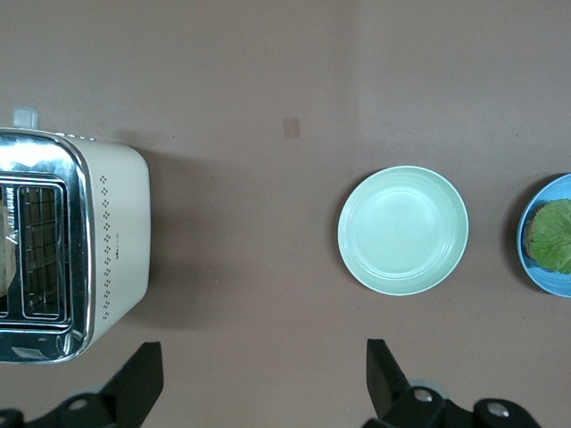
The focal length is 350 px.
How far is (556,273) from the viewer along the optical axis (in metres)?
0.548

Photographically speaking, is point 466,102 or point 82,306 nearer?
point 82,306

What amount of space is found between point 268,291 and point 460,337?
32.8 centimetres

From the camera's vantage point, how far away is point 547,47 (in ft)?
1.671

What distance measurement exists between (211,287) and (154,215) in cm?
14.4

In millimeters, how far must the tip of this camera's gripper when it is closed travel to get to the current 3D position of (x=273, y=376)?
457

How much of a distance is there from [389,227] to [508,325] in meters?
0.265

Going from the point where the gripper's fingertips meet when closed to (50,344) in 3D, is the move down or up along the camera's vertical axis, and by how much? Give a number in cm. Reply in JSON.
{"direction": "down", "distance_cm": 7.4}

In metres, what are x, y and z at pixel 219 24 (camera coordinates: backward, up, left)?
(-0.497, 0.280, 0.100)

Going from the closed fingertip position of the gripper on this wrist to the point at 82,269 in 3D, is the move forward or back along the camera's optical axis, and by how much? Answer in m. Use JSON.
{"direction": "forward", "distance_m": 0.193}

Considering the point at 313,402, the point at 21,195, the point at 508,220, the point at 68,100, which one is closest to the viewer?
the point at 21,195

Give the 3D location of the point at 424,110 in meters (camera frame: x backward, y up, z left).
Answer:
(-0.518, 0.163, -0.205)

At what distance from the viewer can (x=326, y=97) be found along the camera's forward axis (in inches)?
20.21

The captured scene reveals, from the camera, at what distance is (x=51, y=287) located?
1.246ft

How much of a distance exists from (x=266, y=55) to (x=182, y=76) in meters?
0.127

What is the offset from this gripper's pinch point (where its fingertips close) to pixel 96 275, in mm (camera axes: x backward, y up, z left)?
(-206, -1, 196)

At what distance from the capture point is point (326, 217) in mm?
538

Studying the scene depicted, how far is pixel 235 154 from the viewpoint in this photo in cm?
52.3

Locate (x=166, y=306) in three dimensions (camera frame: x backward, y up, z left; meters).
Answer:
(-0.554, -0.142, 0.196)

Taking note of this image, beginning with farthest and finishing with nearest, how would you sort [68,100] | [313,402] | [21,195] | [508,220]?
[313,402] > [508,220] > [68,100] > [21,195]

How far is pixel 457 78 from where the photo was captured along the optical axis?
1.683 ft

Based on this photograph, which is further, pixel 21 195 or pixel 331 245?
pixel 331 245

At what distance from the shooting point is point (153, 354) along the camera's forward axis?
5.49 inches

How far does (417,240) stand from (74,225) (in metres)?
0.460

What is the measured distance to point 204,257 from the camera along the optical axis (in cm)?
54.4

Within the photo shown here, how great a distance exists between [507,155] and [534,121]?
2.52 inches

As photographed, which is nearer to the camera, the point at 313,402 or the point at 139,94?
the point at 139,94
